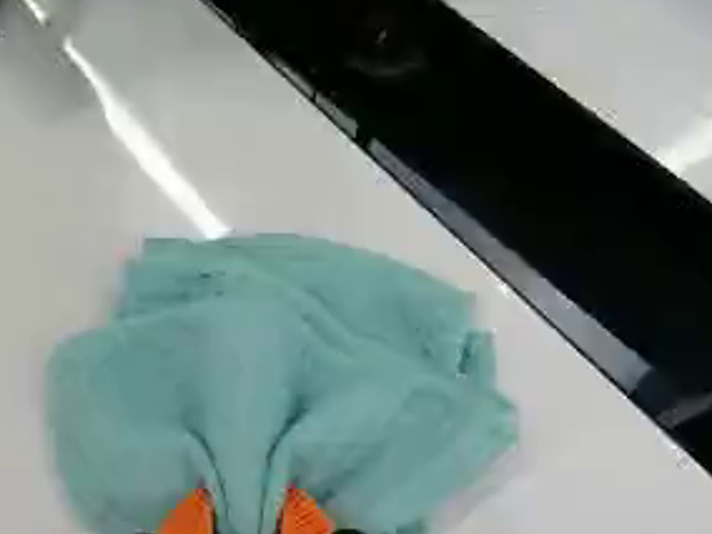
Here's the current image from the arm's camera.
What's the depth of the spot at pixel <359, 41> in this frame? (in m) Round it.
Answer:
0.35
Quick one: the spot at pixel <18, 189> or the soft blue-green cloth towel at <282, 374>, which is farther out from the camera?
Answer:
spot at pixel <18, 189>
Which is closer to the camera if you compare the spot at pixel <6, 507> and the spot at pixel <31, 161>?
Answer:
spot at pixel <6, 507>
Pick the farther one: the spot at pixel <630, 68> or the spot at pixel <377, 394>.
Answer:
spot at pixel <630, 68>
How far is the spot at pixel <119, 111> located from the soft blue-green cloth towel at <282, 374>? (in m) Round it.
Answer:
0.17
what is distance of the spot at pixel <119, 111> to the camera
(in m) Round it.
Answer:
0.29
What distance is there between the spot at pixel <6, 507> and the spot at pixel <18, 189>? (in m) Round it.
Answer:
0.15
